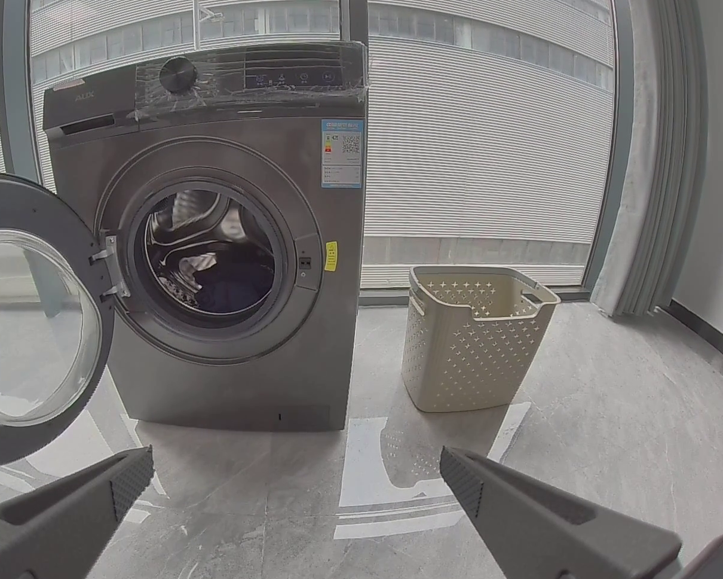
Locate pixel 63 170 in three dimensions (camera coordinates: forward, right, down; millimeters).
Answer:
(379, -531, -229)

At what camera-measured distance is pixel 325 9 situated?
0.949 metres

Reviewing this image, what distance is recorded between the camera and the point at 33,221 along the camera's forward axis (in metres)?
0.301

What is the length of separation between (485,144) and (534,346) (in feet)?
2.909

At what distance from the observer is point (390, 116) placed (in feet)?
3.740

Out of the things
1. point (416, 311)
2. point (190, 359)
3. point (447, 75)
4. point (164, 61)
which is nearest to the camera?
point (164, 61)

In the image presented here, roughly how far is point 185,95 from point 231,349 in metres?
0.485

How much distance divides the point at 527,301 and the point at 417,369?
396 millimetres

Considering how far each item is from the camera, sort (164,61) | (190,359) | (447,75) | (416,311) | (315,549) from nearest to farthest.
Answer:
1. (164,61)
2. (315,549)
3. (190,359)
4. (416,311)
5. (447,75)

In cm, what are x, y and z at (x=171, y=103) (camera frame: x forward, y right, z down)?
(38.2, -28.1, -29.8)

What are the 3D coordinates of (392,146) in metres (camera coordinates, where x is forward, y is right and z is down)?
(1.195, 0.140, -0.563)

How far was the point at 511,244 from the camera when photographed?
1530 millimetres

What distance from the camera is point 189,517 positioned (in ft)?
1.577

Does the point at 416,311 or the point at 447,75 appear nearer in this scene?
the point at 416,311

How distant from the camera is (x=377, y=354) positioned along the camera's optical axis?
1095 mm

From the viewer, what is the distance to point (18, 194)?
274 mm

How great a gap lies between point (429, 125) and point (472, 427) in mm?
1088

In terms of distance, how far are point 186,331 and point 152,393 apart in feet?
0.755

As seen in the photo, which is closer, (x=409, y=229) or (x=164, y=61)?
(x=164, y=61)

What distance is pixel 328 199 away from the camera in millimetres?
506

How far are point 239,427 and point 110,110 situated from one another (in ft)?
2.461

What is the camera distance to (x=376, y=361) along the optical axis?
1.062 meters
